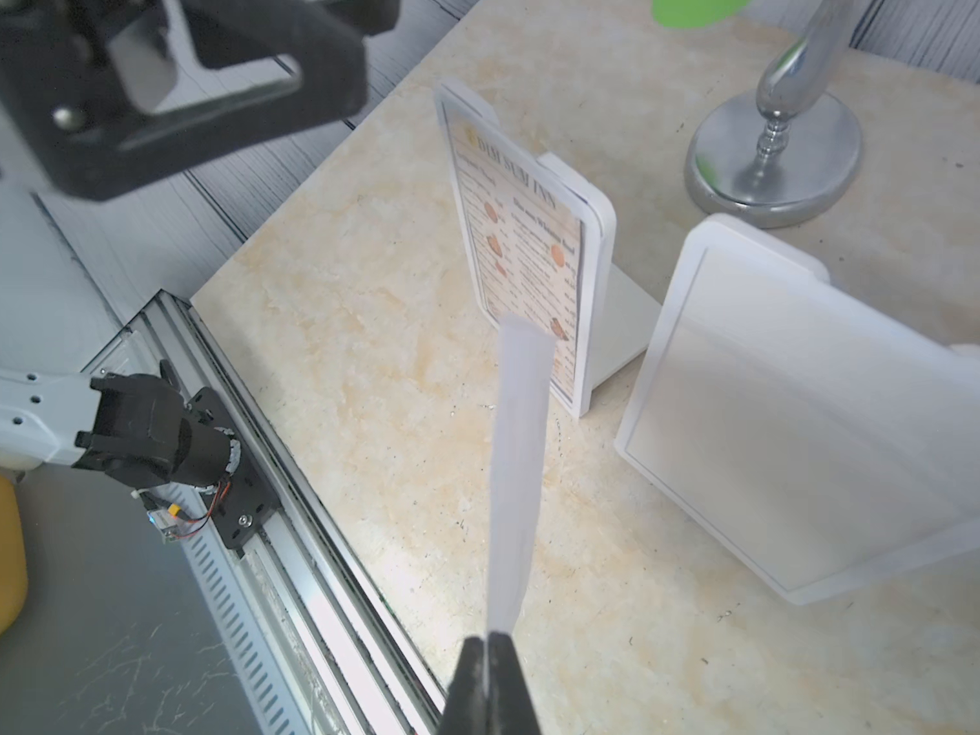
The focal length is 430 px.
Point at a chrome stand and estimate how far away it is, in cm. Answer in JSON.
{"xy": [758, 174], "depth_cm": 40.5}
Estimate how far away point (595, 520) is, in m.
0.37
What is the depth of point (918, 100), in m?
0.40
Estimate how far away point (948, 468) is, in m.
0.17
